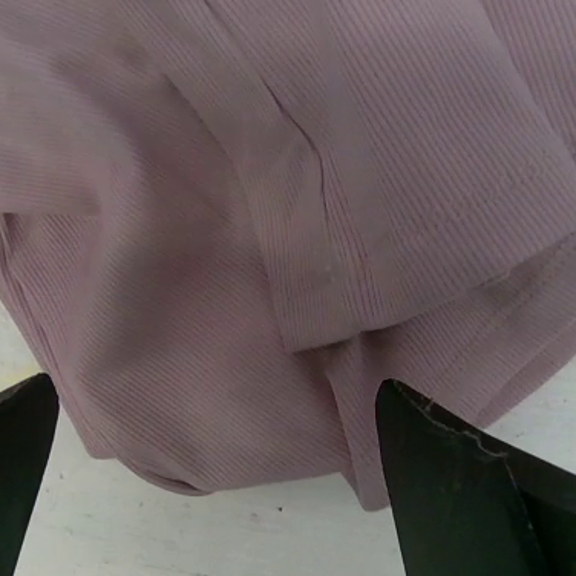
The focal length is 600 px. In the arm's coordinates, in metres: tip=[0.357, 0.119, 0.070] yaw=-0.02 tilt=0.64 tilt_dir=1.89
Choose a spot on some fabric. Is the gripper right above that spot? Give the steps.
Fabric: pixel (250, 189)
Going straight down, the gripper lands at: (246, 350)
Gap right in the image ≈ -0.001 m
Gap up in the image ≈ 0.048 m
Image right, in the arm's axes = (cos(yaw), sin(yaw)) = (cos(-0.02), sin(-0.02)) = (1.000, -0.020)
Image up, in the arm's axes = (-sin(yaw), cos(yaw)) = (0.020, 1.000)
Move = gap right × image right + gap up × image up = -0.001 × (1.000, -0.020) + 0.048 × (0.020, 1.000) = (0.000, 0.048) m
New position = tip + move = (0.357, 0.119) + (0.000, 0.048) = (0.357, 0.167) m
Distance to move = √(0.000² + 0.048²) = 0.048 m
Lined up (within 0.02 m)? 0.048 ≥ 0.02, so no
